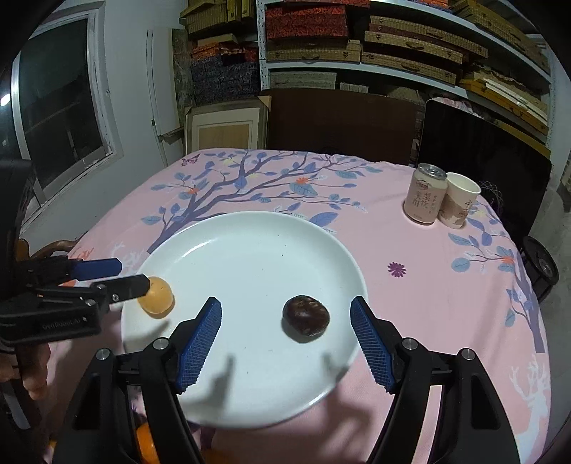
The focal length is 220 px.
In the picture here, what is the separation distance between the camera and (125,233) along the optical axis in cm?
31.5

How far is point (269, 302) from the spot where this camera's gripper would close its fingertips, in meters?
0.10

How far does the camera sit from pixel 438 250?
277 mm

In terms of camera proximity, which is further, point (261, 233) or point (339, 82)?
point (339, 82)

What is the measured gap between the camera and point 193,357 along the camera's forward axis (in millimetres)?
74

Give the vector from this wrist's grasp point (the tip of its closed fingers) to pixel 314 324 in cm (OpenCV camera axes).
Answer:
(2.2, 3.4, 5.1)

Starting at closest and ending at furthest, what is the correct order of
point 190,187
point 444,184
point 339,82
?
point 444,184 → point 190,187 → point 339,82

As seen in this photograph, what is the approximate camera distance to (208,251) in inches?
10.89

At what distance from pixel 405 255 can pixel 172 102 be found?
1657 mm

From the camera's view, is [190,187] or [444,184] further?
[190,187]

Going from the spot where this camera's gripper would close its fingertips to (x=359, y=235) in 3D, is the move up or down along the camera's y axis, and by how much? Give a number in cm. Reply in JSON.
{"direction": "up", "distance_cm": 4.8}

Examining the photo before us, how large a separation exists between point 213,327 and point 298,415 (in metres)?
0.12

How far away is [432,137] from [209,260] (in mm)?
1156

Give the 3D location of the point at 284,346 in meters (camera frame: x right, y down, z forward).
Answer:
(-0.002, 0.095, 0.188)

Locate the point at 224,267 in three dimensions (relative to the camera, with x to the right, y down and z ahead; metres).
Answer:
(-0.077, 0.030, 0.264)

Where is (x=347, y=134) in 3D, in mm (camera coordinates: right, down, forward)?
(331, -599, 1075)

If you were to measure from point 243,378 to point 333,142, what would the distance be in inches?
47.88

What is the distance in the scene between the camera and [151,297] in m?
0.19

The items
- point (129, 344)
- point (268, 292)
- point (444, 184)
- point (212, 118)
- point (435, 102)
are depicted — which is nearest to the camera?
point (129, 344)

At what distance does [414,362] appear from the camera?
62 mm

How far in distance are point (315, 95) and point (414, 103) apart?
21.54 inches

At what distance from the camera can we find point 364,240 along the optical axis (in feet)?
0.98

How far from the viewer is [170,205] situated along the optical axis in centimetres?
38.8

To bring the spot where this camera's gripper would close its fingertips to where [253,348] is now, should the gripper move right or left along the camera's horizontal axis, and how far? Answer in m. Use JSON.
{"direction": "left", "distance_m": 0.033}

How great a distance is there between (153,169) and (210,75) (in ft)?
2.55

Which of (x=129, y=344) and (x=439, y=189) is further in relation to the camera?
(x=439, y=189)

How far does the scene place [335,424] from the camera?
13.4 cm
